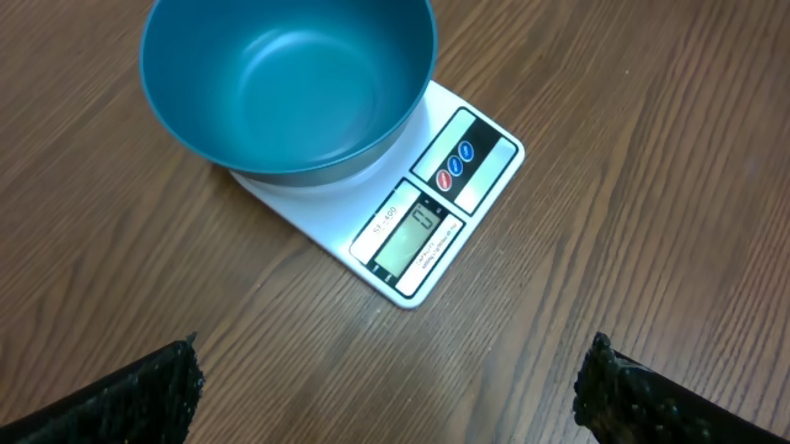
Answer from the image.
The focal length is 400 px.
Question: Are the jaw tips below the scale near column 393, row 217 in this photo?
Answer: Yes.

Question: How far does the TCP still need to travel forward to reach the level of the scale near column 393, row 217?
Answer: About 0.183 m.

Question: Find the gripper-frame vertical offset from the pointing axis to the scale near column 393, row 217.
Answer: Down: 0.048 m.

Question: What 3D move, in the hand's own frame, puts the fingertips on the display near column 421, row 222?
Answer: Right: 0.018 m, down: 0.052 m and forward: 0.183 m.

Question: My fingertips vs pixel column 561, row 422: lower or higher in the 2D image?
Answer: Higher.

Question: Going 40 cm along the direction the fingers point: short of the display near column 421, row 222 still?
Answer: No.

